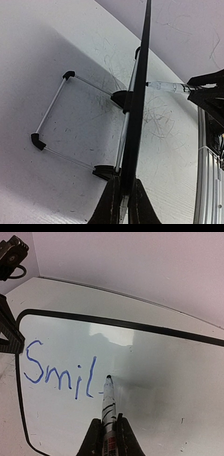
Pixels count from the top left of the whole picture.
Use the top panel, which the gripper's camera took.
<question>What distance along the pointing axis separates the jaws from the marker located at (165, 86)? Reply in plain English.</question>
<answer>The gripper's remaining advance to be level with the marker located at (165, 86) is 0.099 meters.</answer>
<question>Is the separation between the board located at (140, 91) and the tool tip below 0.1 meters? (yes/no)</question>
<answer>Yes</answer>
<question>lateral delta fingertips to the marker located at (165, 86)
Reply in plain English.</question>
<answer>The left-right offset of the marker located at (165, 86) with respect to the end effector is 0.038 meters to the right.</answer>
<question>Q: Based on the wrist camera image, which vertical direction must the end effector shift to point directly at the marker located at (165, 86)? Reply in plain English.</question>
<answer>As shown by the wrist cam, the gripper reaches the marker located at (165, 86) in aim by moving up.</answer>
